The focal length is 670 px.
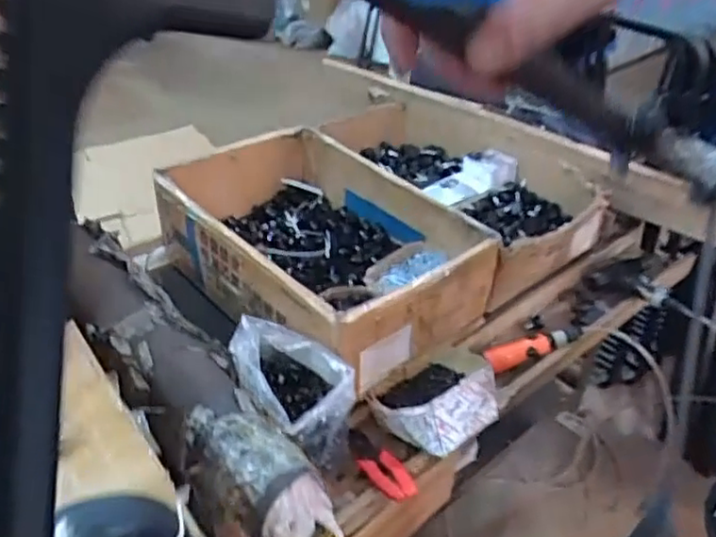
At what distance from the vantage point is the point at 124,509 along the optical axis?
44.8cm

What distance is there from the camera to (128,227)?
8.957 feet

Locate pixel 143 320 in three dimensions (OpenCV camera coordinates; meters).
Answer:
(-0.272, 0.066, 0.851)

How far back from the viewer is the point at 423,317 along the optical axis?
98.1 centimetres

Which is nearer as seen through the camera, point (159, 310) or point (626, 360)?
point (159, 310)

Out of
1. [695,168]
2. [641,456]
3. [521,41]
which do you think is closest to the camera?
[521,41]

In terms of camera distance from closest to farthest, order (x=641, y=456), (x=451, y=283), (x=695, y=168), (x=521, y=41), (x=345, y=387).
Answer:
(x=521, y=41) < (x=345, y=387) < (x=451, y=283) < (x=695, y=168) < (x=641, y=456)

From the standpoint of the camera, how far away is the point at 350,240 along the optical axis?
4.177 feet

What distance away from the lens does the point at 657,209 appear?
1.250m

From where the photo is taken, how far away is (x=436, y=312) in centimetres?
100.1

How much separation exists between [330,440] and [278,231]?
557mm

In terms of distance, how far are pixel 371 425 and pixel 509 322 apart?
1.130ft

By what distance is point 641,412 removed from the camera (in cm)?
183.1

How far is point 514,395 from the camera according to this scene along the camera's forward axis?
1.036 m

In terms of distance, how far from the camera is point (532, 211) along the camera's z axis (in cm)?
132.6

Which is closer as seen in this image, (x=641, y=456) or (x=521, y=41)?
(x=521, y=41)

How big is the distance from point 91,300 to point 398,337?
1.391 feet

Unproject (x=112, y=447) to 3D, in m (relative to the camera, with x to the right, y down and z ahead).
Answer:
(-0.222, 0.163, 0.604)

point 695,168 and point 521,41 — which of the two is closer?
point 521,41

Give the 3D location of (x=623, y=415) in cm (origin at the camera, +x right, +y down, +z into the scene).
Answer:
(72.9, 40.5, 180.6)

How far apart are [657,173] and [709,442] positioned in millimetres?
579

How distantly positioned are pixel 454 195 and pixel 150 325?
69.6 centimetres

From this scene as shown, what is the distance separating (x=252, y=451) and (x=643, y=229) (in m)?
1.047
